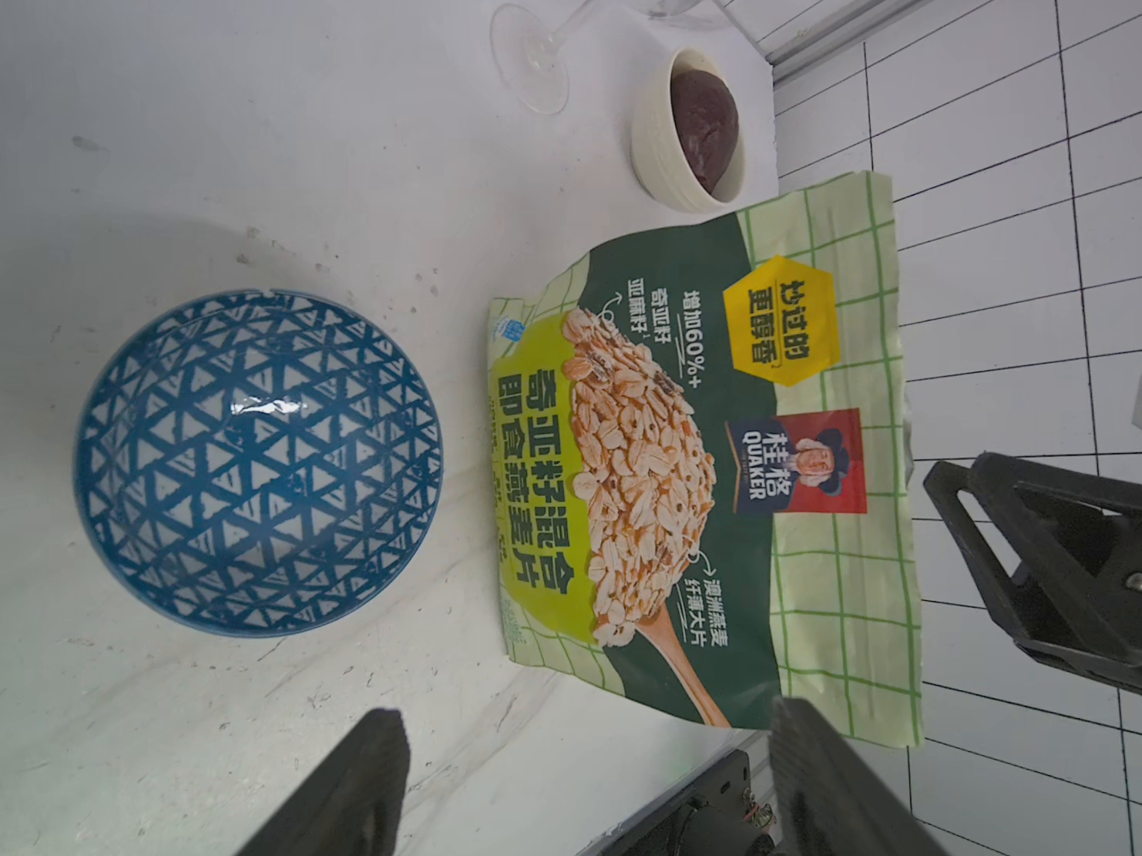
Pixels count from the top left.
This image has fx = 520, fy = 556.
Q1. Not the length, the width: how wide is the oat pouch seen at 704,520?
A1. 18.4 cm

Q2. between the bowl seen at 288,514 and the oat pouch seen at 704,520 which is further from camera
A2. the oat pouch

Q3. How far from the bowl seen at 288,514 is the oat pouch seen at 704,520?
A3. 16.8 cm

